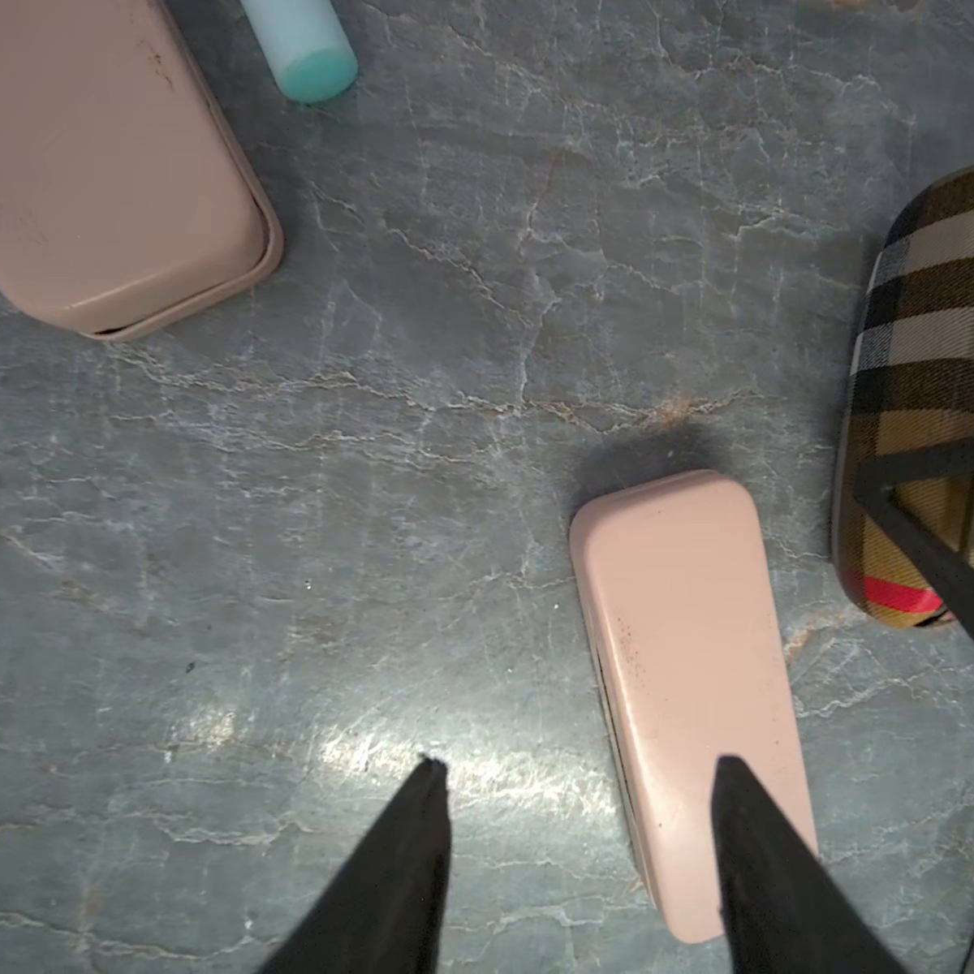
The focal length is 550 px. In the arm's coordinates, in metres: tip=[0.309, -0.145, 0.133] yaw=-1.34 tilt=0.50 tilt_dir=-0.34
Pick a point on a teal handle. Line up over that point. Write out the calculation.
Teal handle: at (308, 49)
Where the gripper would land: (479, 607)
Offset right in the picture ~ -0.051 m
Offset up in the picture ~ 0.166 m
Picture right, in the arm's axes = (cos(yaw), sin(yaw)) = (cos(-1.34), sin(-1.34)) = (0.229, -0.973)
Picture up, in the arm's axes = (-sin(yaw), cos(yaw)) = (0.973, 0.229)
Move = offset right * picture right + offset up * picture up = -0.051 * (0.229, -0.973) + 0.166 * (0.973, 0.229) = (0.150, 0.088) m
Target = tip + move = (0.309, -0.145) + (0.150, 0.088) = (0.459, -0.057) m
Length of the move = sqrt(0.150**2 + 0.088**2) = 0.174 m
Already lined up (within 0.02 m)? 0.174 >= 0.02, so no
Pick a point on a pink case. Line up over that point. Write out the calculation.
Pink case: at (684, 657)
Where the gripper would land: (479, 607)
Offset right in the picture ~ 0.068 m
Offset up in the picture ~ -0.015 m
Picture right, in the arm's axes = (cos(yaw), sin(yaw)) = (cos(-1.34), sin(-1.34)) = (0.229, -0.973)
Picture up, in the arm's axes = (-sin(yaw), cos(yaw)) = (0.973, 0.229)
Move = offset right * picture right + offset up * picture up = 0.068 * (0.229, -0.973) + (-0.015) * (0.973, 0.229) = (0.001, -0.070) m
Target = tip + move = (0.309, -0.145) + (0.001, -0.070) = (0.310, -0.215) m
Length of the move = sqrt(0.001**2 + (-0.070)**2) = 0.070 m
Already lined up (within 0.02 m)? 0.070 >= 0.02, so no
